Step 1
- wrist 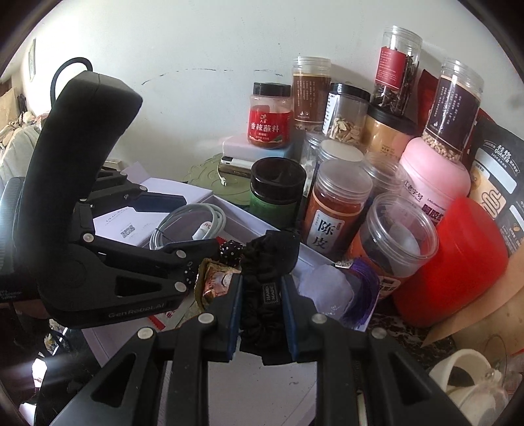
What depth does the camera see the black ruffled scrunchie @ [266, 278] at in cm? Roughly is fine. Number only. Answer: 12
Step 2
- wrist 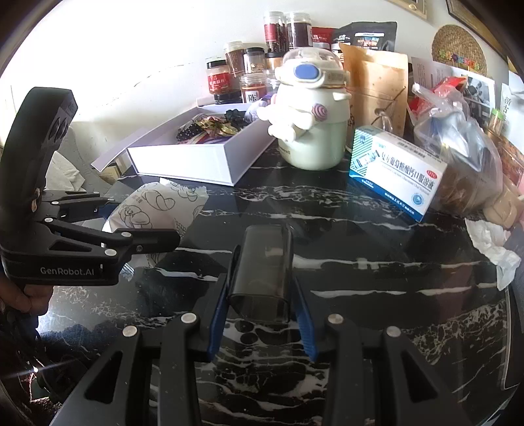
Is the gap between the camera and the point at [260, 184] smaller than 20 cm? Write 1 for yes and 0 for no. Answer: 0
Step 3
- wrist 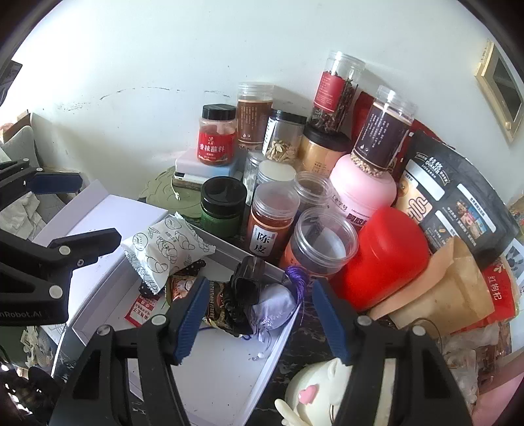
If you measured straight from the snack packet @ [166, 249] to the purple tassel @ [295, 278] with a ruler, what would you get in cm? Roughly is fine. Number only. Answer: 16
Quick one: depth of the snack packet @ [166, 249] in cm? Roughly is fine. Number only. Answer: 21
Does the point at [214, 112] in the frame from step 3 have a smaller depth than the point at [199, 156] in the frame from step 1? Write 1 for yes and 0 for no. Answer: 1
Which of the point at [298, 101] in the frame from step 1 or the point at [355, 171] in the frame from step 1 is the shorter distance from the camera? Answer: point at [355, 171] in the frame from step 1
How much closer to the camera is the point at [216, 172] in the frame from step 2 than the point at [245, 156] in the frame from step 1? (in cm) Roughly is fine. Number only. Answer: 9
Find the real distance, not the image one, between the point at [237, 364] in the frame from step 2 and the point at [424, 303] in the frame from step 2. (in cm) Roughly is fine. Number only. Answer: 17
